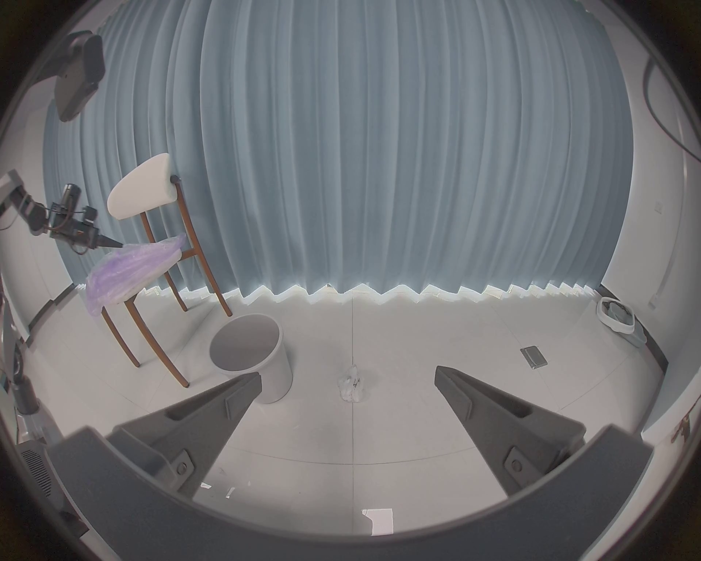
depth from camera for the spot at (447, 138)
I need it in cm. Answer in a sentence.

The depth of the spot at (447, 138) is 57.1 cm.

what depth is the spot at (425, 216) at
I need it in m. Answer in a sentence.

The camera is separated from the spot at (425, 216) by 0.772 m.

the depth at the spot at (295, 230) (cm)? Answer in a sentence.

The spot at (295, 230) sits 83.1 cm from the camera.

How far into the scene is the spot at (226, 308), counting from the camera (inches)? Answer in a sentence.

The spot at (226, 308) is at a depth of 33.2 in.

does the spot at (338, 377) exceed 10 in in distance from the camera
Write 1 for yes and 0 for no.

1

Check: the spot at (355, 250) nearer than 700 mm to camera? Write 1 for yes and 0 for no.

0

